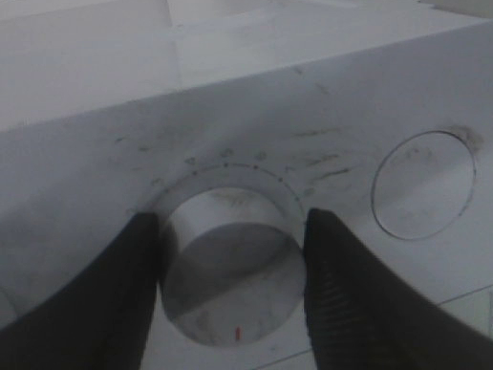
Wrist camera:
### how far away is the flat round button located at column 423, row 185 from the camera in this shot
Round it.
The depth is 14 centimetres.

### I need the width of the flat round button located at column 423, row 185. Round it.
I'd put it at 3 centimetres.

